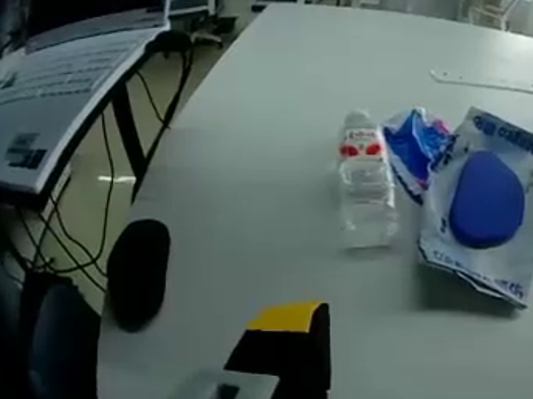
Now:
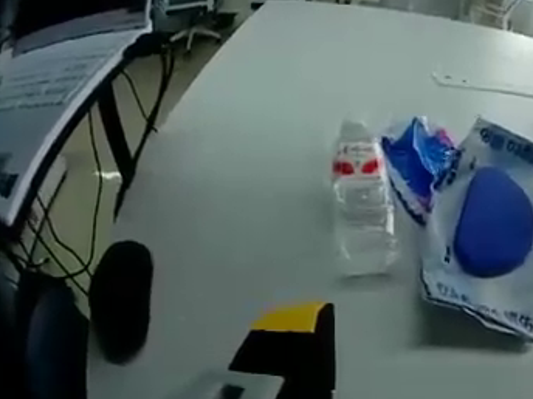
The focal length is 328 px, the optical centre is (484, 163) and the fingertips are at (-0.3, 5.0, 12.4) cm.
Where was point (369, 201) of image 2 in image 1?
[373, 179]
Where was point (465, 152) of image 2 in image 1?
[459, 137]
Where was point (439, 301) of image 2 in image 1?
[434, 264]
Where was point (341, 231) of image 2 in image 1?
[347, 207]
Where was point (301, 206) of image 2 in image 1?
[307, 193]
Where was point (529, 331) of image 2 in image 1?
[518, 298]
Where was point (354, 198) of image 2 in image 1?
[358, 177]
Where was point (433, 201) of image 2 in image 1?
[429, 181]
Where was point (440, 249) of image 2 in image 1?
[437, 222]
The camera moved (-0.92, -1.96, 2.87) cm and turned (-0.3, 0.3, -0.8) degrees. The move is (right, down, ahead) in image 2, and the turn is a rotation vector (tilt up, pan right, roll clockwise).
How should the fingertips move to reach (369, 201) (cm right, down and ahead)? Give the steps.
In image 1: (373, 179)
Lens distortion: too large to triangulate
Depth ≈ 24.9 cm
Right of the camera ≈ -9.2 cm
Down from the camera ≈ 3.1 cm
From the fingertips = (right, down, depth) - fingertips = (-9.2, 3.1, 24.9) - (-0.3, 5.0, 12.4) = (-8.9, -1.9, 12.5) cm
Is that point where the fingertips would close? no
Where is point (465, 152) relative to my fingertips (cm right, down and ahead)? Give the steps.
In image 1: (459, 137)
Lens distortion: small
Without the rotation = (459, 137) rotated by (0.3, -0.3, 0.8) degrees = (458, 135)
Disparity in y = 135 - 152 = -17 px
Pixels from centre = 135 - 163 = -28 px
Depth = (focal length · move down - pixels from centre · move ahead) / disparity = (328 · (-1.96) - (-28) · 2.87) / (-17) = (-642.88 - (-80.36)) / (-17) = -562.52 / (-17) = 33.1 cm
Right of the camera = (x - centre x) · depth / focal length = (465 - 484) · 33.1 / 328 = -1.9 cm
Down from the camera = (y - centre y) · depth / focal length = (152 - 163) · 33.1 / 328 = -1.1 cm
From the fingertips = (right, down, depth) - fingertips = (-1.9, -1.1, 33.1) - (-0.3, 5.0, 12.4) = (-1.6, -6.1, 20.7) cm
Is that point where the fingertips would close? no
